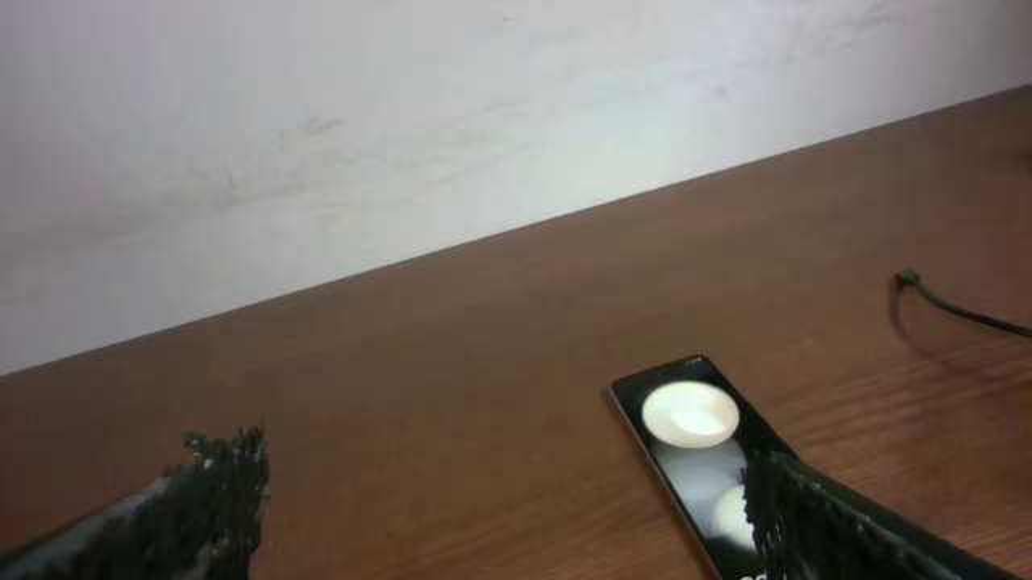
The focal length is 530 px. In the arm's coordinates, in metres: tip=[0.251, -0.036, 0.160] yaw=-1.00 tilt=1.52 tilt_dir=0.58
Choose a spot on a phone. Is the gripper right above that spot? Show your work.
Phone: at (700, 472)
Going straight down, the gripper lands: below the image
Error right in the image ≈ 0.066 m
Error up in the image ≈ 0.132 m
Image right, in the arm's axes = (cos(yaw), sin(yaw)) = (cos(-1.00), sin(-1.00)) = (0.540, -0.841)
Image up, in the arm's axes = (-sin(yaw), cos(yaw)) = (0.841, 0.540)
Move = error right · image right + error up · image up = 0.066 · (0.540, -0.841) + 0.132 · (0.841, 0.540) = (0.147, 0.016) m
Goal = tip + move = (0.251, -0.036) + (0.147, 0.016) = (0.398, -0.020) m
Distance to move = √(0.147² + 0.016²) = 0.148 m
Lined up (within 0.02 m)? 0.148 ≥ 0.02, so no
